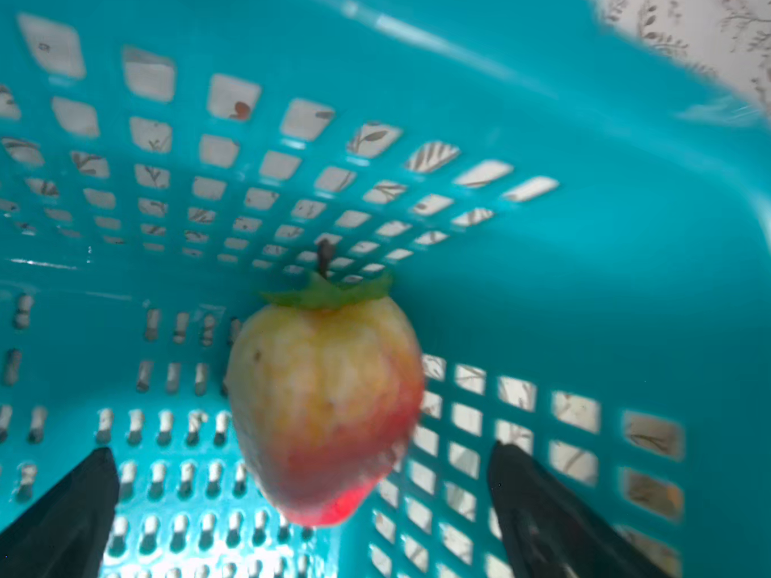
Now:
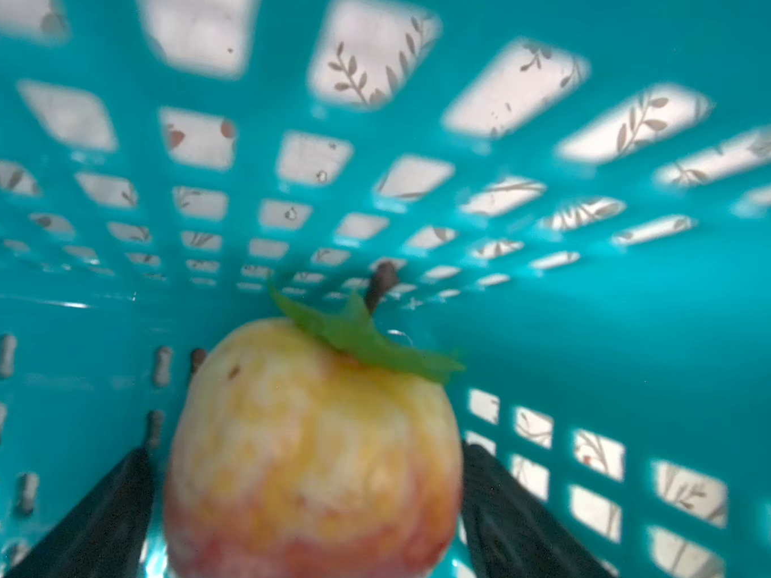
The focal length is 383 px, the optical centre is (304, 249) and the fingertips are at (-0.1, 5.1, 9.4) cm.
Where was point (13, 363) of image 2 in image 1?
[30, 316]
